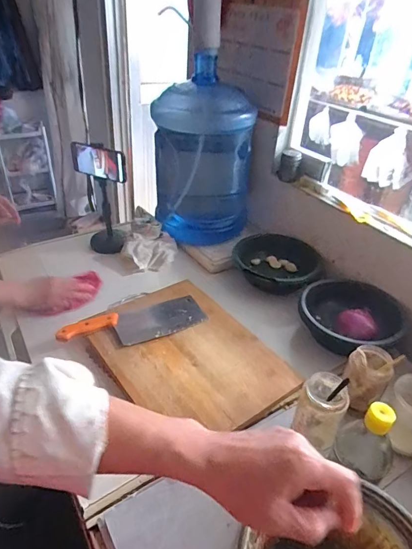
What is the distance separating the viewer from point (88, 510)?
1.805ft

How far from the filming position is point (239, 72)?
3.532ft

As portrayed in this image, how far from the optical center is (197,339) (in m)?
0.792

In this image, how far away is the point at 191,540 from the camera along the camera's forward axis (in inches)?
20.26

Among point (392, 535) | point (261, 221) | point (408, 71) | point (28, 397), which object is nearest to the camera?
point (28, 397)

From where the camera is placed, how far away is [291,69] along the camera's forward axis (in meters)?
0.929

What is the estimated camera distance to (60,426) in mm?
310

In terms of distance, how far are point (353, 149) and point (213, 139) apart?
1670 mm

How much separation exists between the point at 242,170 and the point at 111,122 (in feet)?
5.466

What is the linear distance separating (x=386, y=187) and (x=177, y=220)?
60.54 inches

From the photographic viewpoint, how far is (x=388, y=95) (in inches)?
97.06

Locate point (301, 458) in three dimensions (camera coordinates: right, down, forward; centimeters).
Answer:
(7.4, 14.4, 30.9)

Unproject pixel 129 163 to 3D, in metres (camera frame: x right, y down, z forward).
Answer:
(-0.485, -0.709, 2.510)

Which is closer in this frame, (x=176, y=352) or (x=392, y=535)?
(x=392, y=535)

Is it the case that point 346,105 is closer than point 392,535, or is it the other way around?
point 392,535

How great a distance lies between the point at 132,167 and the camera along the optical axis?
2.508m

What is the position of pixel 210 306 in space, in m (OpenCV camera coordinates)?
(0.011, 0.070, 0.875)

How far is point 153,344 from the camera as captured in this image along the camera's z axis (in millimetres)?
773

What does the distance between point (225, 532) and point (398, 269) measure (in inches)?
23.33

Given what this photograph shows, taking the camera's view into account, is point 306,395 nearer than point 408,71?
Yes

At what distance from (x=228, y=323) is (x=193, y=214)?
1.483 feet

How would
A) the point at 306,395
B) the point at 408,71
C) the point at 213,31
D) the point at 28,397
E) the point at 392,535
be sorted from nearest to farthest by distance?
1. the point at 28,397
2. the point at 392,535
3. the point at 306,395
4. the point at 213,31
5. the point at 408,71

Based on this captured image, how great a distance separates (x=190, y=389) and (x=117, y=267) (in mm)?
440
